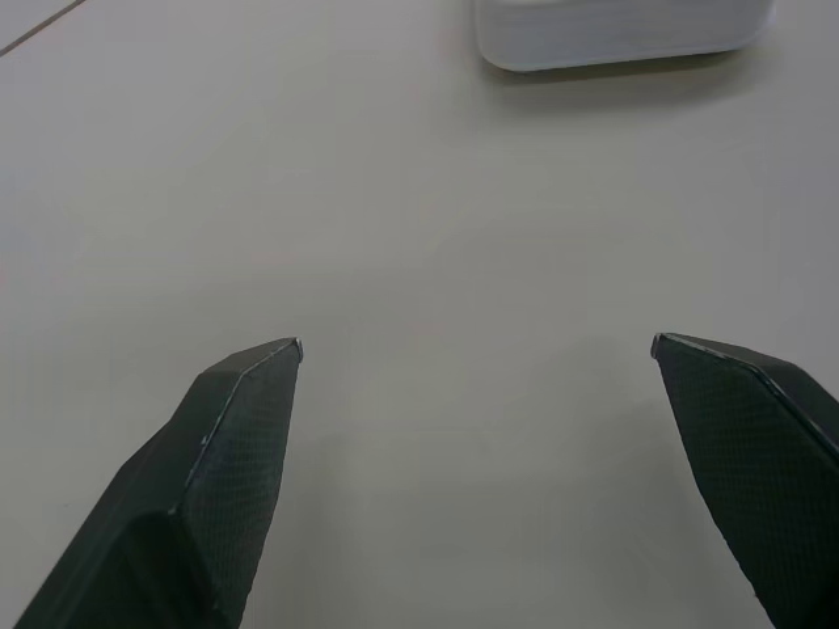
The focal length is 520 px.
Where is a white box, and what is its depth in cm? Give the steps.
Location: (623, 32)
Endpoints: (476, 36), (755, 36)
Apparent size = 755 - 476 = 279 px
True size: about 7.7 cm
Distance from the camera = focal length * true size / apparent size = 520 * 7.7 / 279 = 14.4 cm
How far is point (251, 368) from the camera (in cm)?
7.6
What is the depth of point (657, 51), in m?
0.146
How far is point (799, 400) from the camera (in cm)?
6.5
